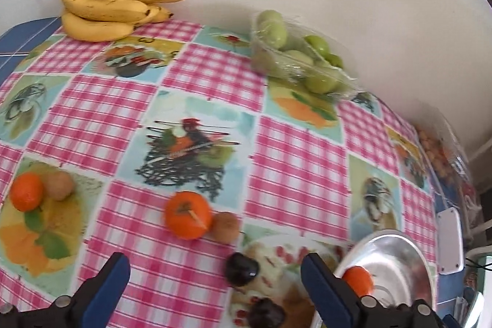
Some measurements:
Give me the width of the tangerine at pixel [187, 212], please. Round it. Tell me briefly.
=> In reality, the tangerine at pixel [187, 212] is 4 cm wide.
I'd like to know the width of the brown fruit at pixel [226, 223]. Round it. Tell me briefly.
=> The brown fruit at pixel [226, 223] measures 2 cm across.
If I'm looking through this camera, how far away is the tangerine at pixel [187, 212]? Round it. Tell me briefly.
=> The tangerine at pixel [187, 212] is at a depth of 16 cm.
